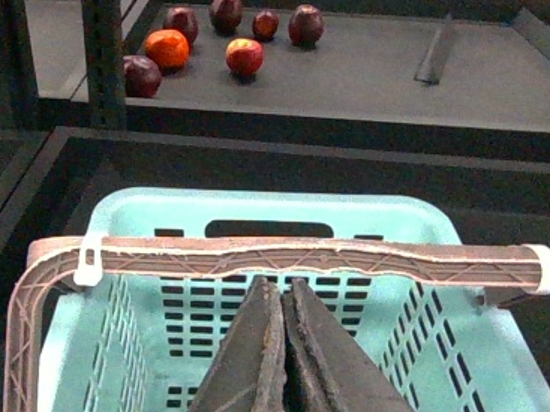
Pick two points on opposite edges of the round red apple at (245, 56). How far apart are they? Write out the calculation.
True size ≈ 7.5 cm
Edge pixels: (245, 39), (245, 77)
Size in pixels = 77 - 39 = 38 px
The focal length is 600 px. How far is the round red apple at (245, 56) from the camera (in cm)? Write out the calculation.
Distance from the camera = focal length · true size / size in pixels = 600 · 7.5 / 38 = 118.4 cm
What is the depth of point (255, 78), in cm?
120.7
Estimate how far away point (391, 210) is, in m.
0.487
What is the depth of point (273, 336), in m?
0.079
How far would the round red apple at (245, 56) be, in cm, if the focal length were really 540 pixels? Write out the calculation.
Distance from the camera = focal length · true size / size in pixels = 540 · 7.5 / 38 = 106.6 cm
